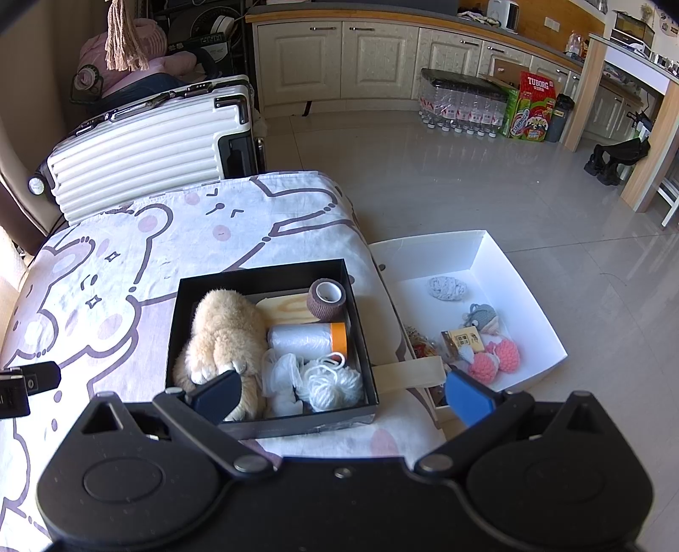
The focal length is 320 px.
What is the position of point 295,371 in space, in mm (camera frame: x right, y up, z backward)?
(-47, -71, -288)

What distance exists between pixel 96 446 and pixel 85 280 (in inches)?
21.93

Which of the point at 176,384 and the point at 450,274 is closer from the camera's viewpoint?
the point at 176,384

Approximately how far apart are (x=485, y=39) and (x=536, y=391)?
1.57 meters

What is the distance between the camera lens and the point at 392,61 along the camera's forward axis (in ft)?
3.72

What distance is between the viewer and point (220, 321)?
0.30 metres

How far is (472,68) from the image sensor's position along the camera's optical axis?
3.892ft

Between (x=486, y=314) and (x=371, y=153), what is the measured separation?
0.73m

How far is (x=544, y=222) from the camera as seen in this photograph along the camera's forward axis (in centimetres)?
85.1

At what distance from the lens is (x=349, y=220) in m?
0.54

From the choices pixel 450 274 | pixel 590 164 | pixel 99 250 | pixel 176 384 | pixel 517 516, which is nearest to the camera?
pixel 517 516

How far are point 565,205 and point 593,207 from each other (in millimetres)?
199

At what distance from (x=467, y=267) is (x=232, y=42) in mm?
1208

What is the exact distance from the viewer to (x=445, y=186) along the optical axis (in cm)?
92.8

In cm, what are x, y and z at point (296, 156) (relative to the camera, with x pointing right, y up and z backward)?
(-17.1, 47.7, -101.2)

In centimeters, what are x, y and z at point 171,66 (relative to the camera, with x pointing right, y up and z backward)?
(-52.6, 68.7, -65.5)

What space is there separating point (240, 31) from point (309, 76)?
37.6 centimetres

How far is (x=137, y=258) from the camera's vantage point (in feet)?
1.49

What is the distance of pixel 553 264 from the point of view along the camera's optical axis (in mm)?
728

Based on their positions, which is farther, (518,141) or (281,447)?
(518,141)

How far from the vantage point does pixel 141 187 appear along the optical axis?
0.53 metres

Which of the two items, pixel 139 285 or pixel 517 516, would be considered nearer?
pixel 517 516

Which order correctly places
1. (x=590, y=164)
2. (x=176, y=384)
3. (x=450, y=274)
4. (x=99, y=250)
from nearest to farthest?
(x=176, y=384)
(x=99, y=250)
(x=450, y=274)
(x=590, y=164)
